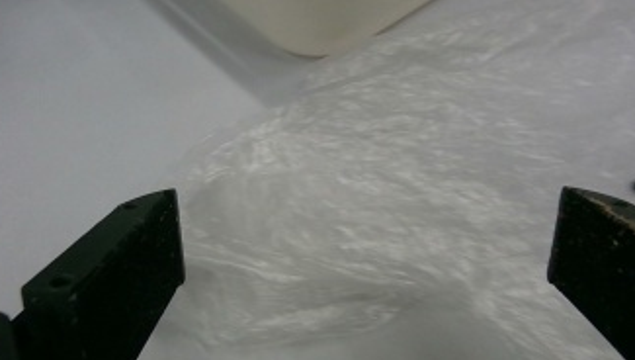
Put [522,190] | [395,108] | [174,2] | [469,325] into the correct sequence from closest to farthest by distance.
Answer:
[469,325] < [522,190] < [395,108] < [174,2]

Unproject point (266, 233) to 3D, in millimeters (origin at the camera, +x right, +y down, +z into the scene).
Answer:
(-19, 20, 158)

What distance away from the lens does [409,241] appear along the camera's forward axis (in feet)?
0.496

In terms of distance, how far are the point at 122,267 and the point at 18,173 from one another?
5.89 inches

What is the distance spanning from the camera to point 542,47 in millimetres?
197

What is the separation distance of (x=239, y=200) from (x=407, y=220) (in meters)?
0.065

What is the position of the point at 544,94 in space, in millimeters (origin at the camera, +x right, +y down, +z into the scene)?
(99, -37, 182)

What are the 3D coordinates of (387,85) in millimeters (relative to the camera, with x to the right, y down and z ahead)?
(32, -43, 192)

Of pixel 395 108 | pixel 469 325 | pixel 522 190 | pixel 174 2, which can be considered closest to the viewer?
pixel 469 325

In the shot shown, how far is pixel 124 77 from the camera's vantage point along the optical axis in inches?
8.33

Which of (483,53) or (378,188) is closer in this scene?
(378,188)

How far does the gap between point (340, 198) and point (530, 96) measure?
9.6 centimetres

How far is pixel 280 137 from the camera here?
182mm

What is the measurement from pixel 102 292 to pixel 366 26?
0.544 ft

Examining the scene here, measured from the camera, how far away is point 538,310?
0.135 m

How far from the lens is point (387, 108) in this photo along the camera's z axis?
185mm

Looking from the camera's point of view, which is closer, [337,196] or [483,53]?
[337,196]

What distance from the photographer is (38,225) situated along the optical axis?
16.8 cm

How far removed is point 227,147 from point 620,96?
6.65 inches

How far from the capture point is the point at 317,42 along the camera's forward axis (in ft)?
0.627

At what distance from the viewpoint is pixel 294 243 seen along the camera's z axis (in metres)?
0.155

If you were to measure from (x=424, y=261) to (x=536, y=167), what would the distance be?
0.196 feet

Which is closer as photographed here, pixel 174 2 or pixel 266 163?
pixel 266 163
